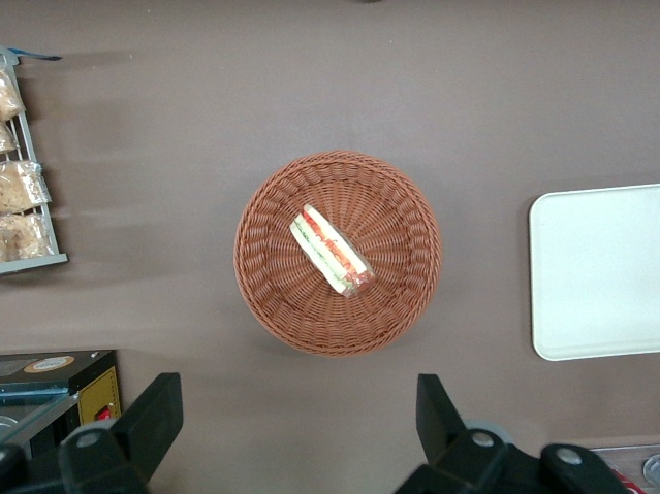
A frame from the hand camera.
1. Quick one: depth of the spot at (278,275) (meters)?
~0.614 meters
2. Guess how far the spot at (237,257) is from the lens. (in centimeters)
~57.0 centimeters
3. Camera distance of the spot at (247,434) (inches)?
~25.7 inches
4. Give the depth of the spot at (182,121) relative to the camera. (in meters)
~0.606 meters
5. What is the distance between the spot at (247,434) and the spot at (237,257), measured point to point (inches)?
~12.0 inches
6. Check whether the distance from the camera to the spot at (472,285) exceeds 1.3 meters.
no
